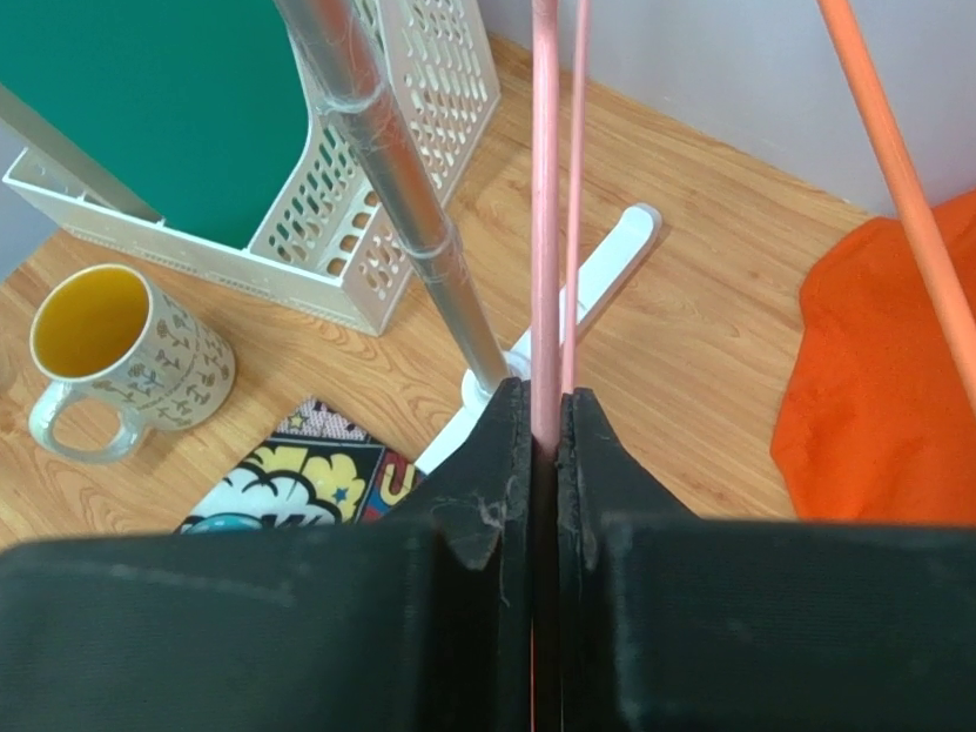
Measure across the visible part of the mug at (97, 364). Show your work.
True size ≈ 12.5 cm
Opposite edges: (35, 315), (180, 429)
Apparent size = √((180 − 35)² + (429 − 315)²) = 184 px
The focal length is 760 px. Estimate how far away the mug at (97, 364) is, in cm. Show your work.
Depth = focal length × true size / apparent size = 760 × 12.5 / 184 = 51.6 cm
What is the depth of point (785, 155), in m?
0.617
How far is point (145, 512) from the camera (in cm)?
56.7
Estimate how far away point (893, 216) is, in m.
0.589
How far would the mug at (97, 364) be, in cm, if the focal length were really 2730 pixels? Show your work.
Depth = focal length × true size / apparent size = 2730 × 12.5 / 184 = 185.5 cm
